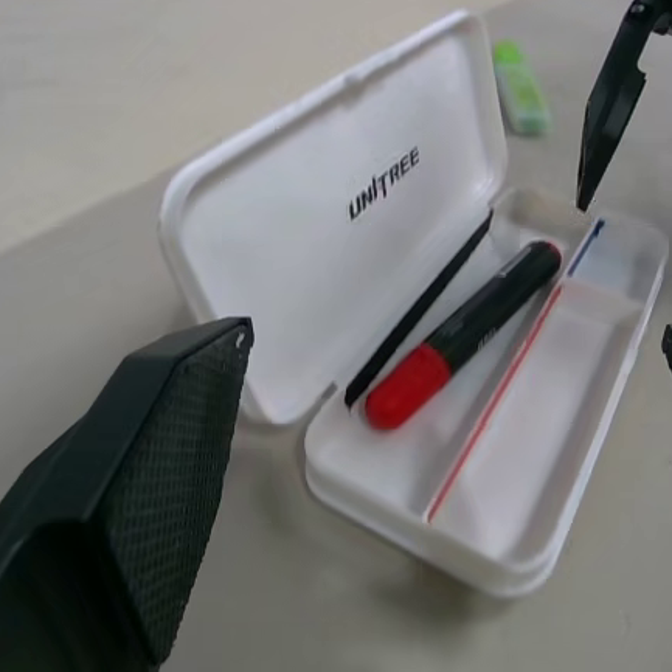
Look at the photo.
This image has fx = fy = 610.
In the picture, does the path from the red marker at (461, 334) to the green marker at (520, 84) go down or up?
Up
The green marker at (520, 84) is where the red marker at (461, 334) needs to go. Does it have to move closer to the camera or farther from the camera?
Farther
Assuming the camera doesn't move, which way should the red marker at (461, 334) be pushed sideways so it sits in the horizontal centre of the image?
Left
